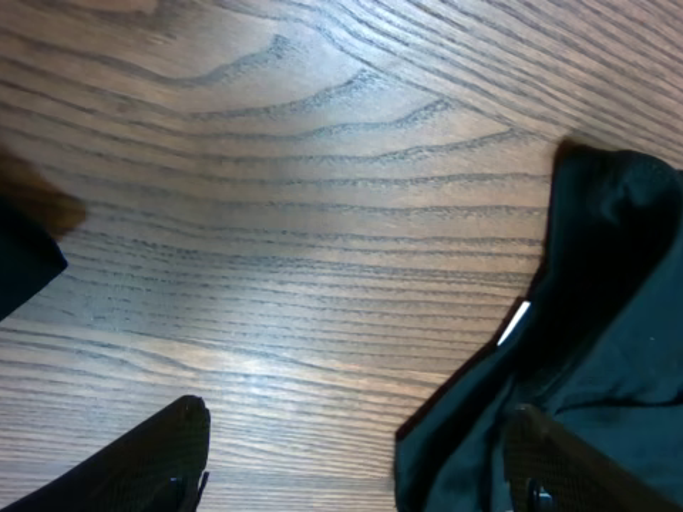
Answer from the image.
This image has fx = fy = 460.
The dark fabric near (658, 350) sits 8.4 in from the gripper's fingertips.
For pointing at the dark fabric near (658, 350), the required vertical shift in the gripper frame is down.
